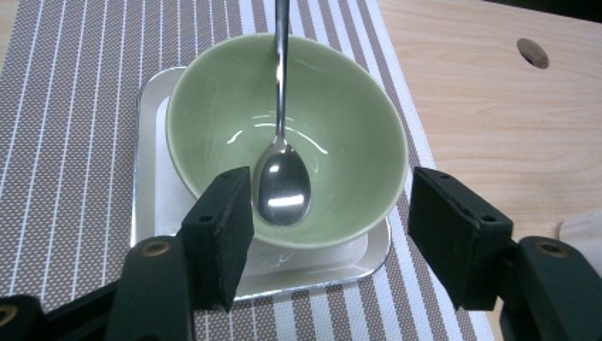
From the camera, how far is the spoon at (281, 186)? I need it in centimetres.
17.6
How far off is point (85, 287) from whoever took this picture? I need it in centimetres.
15.7
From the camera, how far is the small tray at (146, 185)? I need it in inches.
7.3
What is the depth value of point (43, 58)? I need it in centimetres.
19.9
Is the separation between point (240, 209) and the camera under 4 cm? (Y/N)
N
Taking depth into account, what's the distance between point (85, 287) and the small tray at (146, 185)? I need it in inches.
2.4
